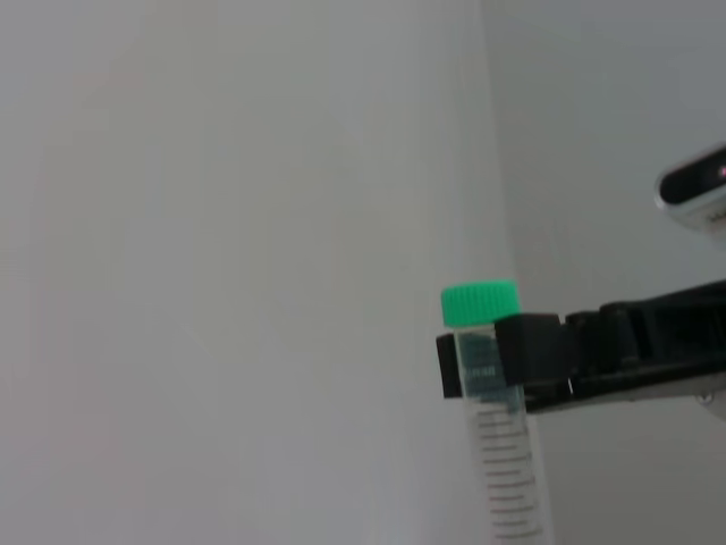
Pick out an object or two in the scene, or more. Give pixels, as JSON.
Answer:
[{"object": "tube", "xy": [496, 442]}]

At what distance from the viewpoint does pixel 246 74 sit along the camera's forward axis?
16.52 inches

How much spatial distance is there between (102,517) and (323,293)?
0.634 ft

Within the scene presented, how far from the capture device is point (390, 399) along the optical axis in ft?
1.59

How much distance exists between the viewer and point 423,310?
539mm

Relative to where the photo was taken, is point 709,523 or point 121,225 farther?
point 709,523

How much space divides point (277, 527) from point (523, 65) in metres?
0.50

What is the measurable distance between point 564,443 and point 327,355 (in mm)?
338

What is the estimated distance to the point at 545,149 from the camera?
2.182ft

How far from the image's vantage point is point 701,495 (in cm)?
60.4

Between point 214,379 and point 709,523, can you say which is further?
point 709,523

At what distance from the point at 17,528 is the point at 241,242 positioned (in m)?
0.18

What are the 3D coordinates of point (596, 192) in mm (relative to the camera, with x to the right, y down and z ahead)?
(220, -76, 637)

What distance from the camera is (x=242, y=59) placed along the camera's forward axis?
16.45 inches

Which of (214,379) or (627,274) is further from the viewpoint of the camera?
(627,274)

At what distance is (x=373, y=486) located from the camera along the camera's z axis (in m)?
0.46

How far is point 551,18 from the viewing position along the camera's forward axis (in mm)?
666

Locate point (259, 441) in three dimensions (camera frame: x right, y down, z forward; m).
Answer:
(-0.053, 0.091, 0.382)
